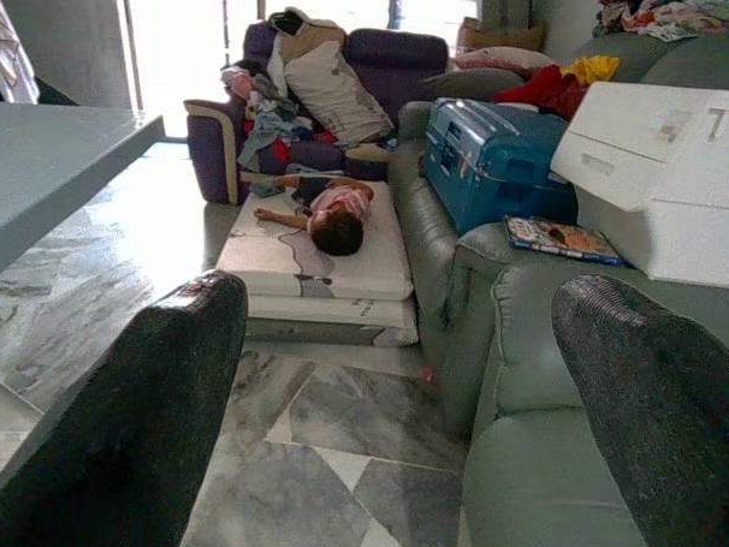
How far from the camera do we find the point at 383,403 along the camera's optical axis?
51.03 inches

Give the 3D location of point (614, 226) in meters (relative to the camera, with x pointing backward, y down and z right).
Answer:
(-0.890, -0.085, 0.449)

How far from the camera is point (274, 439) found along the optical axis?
1.169 meters

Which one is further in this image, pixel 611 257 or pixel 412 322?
pixel 412 322

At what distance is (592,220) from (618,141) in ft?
0.592

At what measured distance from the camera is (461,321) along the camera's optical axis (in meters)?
1.062

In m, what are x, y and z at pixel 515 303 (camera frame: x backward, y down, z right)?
(-0.764, 0.045, 0.232)

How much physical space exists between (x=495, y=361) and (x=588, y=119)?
1.704ft

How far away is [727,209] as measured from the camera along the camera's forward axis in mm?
753

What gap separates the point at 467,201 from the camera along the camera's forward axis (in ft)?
3.690

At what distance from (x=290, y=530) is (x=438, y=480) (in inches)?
13.35

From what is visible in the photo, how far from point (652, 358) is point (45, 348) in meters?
1.592

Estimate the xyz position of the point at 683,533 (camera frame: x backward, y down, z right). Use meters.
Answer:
(-0.070, 0.036, 0.044)

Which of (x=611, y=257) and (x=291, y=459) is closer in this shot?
(x=611, y=257)

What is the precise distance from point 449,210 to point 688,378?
128.7 cm

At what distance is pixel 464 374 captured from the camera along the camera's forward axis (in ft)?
3.353

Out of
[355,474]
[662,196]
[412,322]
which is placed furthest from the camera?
[412,322]

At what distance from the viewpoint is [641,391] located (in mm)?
75

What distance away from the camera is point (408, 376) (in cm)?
138.9

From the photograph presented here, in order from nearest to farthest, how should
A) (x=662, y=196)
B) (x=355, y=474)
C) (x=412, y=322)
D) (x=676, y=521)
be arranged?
1. (x=676, y=521)
2. (x=662, y=196)
3. (x=355, y=474)
4. (x=412, y=322)

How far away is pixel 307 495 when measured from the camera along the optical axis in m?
1.052

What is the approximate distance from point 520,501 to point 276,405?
760mm

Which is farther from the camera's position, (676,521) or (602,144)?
(602,144)
